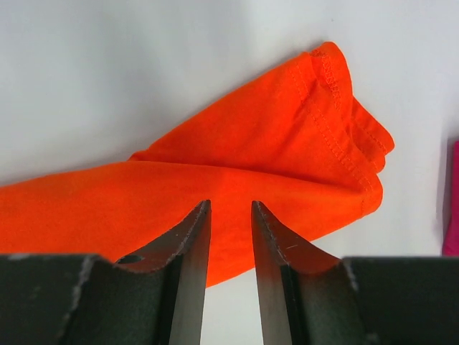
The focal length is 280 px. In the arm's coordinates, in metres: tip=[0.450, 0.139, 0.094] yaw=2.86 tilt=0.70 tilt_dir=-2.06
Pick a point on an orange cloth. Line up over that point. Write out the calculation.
Orange cloth: pixel (236, 157)
Where the gripper would land: (218, 183)
Offset right in the picture ≈ 0.014 m
Offset up in the picture ≈ 0.017 m
Picture right, in the arm's axes = (cos(yaw), sin(yaw)) = (cos(2.86), sin(2.86)) = (-0.961, 0.278)
Picture up, in the arm's axes = (-sin(yaw), cos(yaw)) = (-0.278, -0.961)
Move = offset right · picture right + offset up · picture up = 0.014 · (-0.961, 0.278) + 0.017 · (-0.278, -0.961) = (-0.018, -0.012) m
Target = tip + move = (0.450, 0.139) + (-0.018, -0.012) = (0.432, 0.127) m
Distance to move = √((-0.018)² + (-0.012)²) = 0.022 m
Lined up to begin with (within 0.02 m)? 0.022 ≥ 0.02, so no
